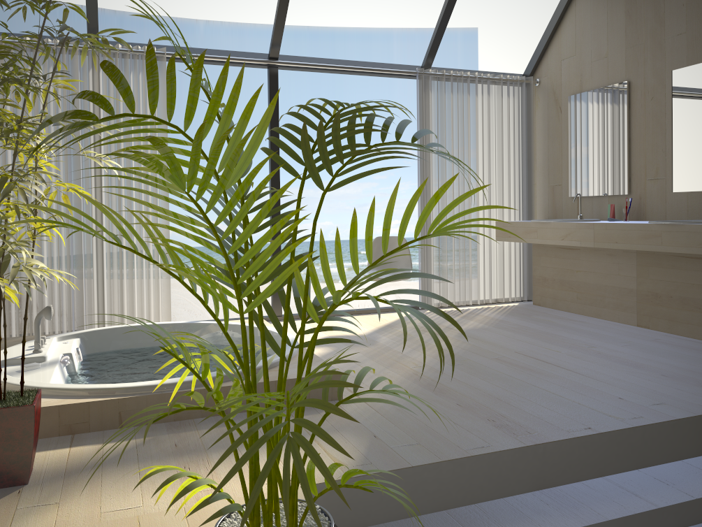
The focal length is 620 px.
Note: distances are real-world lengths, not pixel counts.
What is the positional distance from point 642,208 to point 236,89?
436cm

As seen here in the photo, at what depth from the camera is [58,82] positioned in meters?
2.29

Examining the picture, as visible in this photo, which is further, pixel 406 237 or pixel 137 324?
pixel 406 237

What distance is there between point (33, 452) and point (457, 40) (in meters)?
15.2

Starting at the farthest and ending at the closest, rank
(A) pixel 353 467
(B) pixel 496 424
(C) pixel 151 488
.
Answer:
(B) pixel 496 424
(A) pixel 353 467
(C) pixel 151 488

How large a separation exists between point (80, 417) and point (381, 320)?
2.83 metres

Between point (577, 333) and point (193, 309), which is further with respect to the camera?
point (193, 309)

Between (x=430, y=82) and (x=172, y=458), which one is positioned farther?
(x=430, y=82)

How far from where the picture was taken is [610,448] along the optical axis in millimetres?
2472

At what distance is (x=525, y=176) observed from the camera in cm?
566

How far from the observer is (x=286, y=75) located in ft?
49.5

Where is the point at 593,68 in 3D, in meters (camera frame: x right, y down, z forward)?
(2.00, -1.60, 5.01)

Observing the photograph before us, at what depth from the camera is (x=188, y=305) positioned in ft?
48.8

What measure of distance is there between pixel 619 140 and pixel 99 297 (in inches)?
161

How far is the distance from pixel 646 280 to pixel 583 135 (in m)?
1.37

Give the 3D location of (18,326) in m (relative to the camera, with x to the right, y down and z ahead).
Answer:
(-2.28, 0.43, 4.27)

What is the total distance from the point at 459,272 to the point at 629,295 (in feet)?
4.61

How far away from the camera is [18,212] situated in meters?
1.92

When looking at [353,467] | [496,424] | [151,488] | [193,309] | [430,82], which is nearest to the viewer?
[151,488]

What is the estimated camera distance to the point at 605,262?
4850 mm

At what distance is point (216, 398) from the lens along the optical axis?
1170mm

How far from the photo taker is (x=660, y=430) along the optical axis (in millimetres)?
2562

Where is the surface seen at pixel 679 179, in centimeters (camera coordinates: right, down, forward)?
(231, -59, 432)
